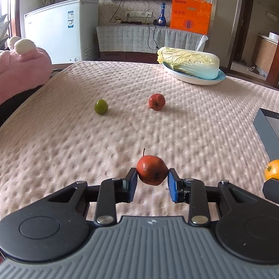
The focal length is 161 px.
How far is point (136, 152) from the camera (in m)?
0.233
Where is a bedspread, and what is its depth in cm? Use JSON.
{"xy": [110, 132], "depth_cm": 25.8}
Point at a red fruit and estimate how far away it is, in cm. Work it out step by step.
Location: (152, 170)
Opposite edges: (143, 182), (158, 157)
Size in pixels = √((158 − 143)² + (182 − 157)²) = 29 px
Actual size ≈ 2.8 cm
Depth = focal length × actual size ÷ size in pixels = 161 × 2.8 ÷ 29 = 15.5 cm
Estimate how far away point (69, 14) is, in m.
1.120
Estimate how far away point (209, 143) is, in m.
0.259
